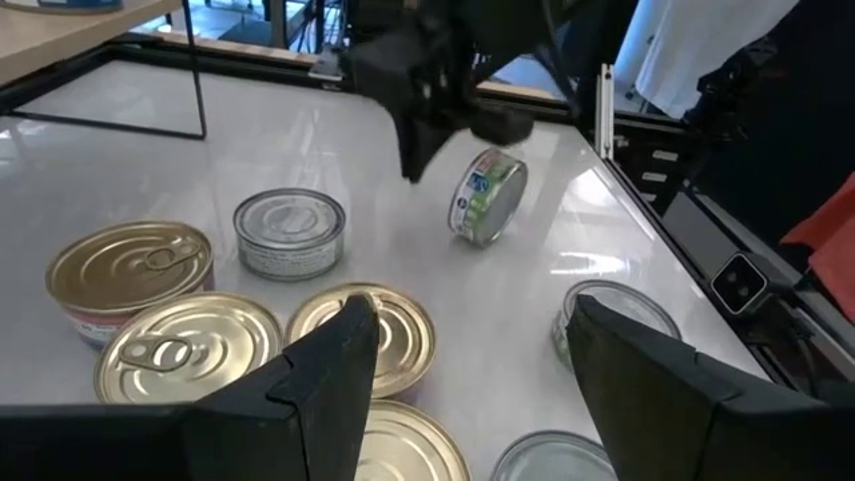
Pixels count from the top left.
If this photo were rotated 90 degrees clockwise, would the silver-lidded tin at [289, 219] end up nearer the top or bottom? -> top
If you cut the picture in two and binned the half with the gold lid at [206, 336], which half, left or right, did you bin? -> left
